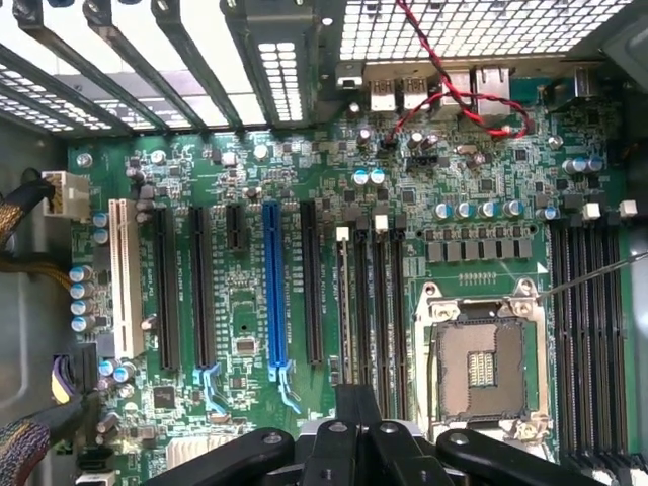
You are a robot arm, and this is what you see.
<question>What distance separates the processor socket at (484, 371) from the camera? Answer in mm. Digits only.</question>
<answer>230</answer>
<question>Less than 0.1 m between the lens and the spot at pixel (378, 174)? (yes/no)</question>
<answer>no</answer>
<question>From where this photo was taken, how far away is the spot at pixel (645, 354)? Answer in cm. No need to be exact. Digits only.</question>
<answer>23</answer>
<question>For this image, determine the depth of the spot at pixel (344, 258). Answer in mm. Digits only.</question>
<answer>225</answer>
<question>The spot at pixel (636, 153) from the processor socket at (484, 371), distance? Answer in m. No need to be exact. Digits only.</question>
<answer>0.15</answer>
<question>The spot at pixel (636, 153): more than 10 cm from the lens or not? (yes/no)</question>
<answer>yes</answer>
